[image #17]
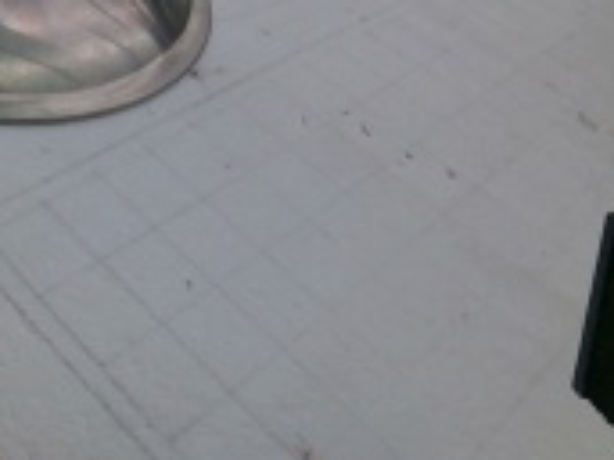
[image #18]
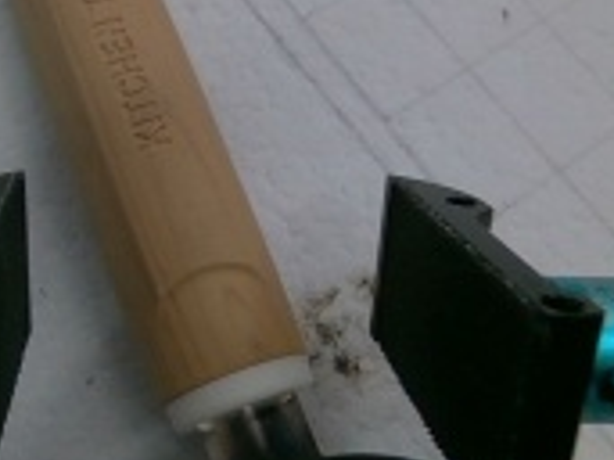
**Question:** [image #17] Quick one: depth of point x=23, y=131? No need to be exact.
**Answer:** 22 centimetres

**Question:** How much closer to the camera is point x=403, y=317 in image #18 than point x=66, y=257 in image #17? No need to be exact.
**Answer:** 9 centimetres

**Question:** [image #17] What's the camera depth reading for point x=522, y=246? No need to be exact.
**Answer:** 25 centimetres

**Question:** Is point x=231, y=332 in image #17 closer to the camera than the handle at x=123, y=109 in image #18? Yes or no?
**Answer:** No

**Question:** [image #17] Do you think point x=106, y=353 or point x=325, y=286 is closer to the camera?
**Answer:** Point x=106, y=353

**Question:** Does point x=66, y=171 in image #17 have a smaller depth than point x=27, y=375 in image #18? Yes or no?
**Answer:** No

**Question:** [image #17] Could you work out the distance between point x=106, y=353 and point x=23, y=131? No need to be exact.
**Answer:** 8 centimetres

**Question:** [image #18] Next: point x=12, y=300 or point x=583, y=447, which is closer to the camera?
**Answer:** Point x=12, y=300

